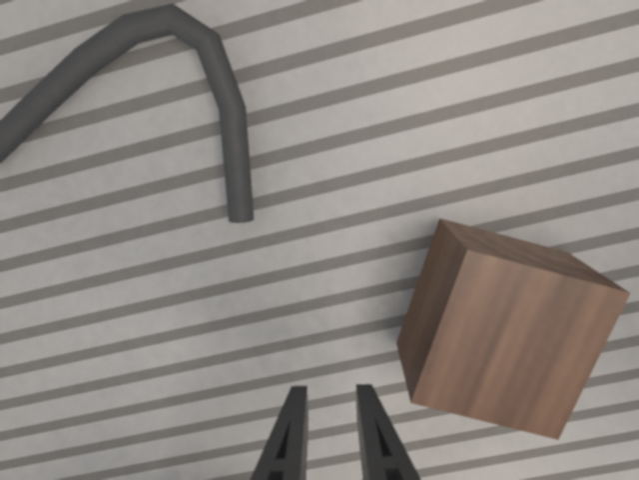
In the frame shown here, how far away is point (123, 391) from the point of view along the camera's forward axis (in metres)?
0.14

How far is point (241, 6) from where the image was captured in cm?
11.2

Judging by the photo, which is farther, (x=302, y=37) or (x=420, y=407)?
(x=420, y=407)

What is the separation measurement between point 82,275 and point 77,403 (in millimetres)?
43

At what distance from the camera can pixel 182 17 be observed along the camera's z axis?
0.11m

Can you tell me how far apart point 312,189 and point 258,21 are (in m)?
0.04

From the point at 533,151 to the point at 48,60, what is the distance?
12.4 centimetres

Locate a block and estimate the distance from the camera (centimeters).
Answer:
(504, 329), 10.3 centimeters

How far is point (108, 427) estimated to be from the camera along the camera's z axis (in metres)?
0.15

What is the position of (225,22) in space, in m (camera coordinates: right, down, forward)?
(-0.023, -0.052, 0.113)

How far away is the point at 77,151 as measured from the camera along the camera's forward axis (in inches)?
4.86

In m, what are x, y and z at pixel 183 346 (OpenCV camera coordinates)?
(-0.040, 0.031, 0.139)

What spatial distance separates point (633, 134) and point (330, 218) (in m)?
0.08

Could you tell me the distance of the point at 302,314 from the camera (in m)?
0.13

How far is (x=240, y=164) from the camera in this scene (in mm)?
116

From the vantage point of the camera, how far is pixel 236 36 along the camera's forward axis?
114mm

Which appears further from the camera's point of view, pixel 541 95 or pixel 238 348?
pixel 238 348
